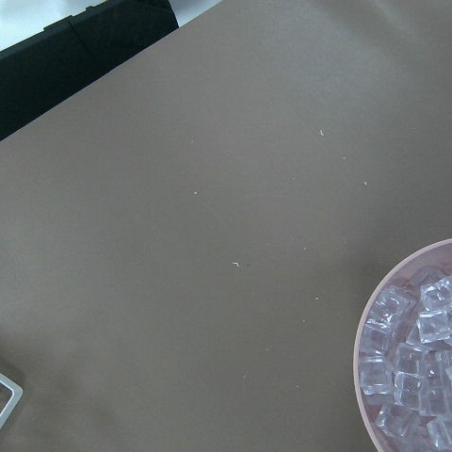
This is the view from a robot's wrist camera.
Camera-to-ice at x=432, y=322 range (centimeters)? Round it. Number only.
36
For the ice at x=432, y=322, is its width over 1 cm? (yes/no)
yes
